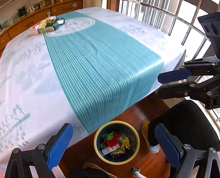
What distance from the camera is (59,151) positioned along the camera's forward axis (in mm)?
75

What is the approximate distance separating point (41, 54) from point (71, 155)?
27.84 inches

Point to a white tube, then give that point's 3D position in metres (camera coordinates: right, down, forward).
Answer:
(140,176), at (0.200, 0.576, 0.486)

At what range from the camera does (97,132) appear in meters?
0.52

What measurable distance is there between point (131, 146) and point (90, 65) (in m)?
0.59

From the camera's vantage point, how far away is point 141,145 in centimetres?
68.5

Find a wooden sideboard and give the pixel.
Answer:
(24,23)

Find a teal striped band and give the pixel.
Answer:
(101, 56)

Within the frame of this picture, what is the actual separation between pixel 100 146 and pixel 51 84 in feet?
1.82

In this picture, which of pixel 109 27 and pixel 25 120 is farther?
pixel 109 27

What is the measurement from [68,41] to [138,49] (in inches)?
7.71

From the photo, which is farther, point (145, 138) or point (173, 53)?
point (145, 138)

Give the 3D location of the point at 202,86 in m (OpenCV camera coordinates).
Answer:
(0.105, -0.006, 0.085)

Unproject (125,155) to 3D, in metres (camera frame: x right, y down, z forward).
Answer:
(0.097, 0.421, 0.566)

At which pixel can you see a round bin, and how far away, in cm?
(96, 143), 48.9 cm

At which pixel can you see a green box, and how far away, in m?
(53, 25), 0.303 m

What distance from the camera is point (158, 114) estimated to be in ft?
2.75

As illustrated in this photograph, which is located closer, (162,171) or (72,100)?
(72,100)

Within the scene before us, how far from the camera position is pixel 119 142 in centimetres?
61.8

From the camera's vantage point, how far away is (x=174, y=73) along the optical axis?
14.6 cm

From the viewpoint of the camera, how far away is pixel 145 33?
1.022 feet

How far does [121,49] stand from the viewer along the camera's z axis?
23.8 centimetres
